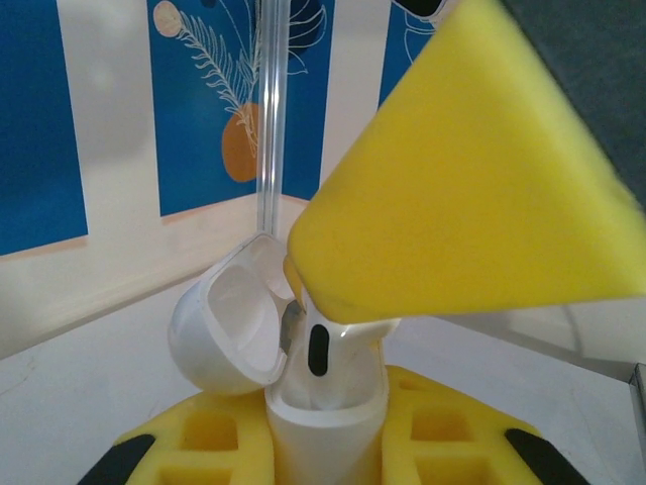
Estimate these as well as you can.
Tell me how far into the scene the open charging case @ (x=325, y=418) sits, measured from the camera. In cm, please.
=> 5.8 cm.
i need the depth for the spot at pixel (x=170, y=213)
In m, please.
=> Maybe 0.701 m.
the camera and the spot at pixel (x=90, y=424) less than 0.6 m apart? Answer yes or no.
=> Yes.
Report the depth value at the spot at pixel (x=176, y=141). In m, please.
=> About 0.675 m from the camera.
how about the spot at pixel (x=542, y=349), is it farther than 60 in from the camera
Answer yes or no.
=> No.
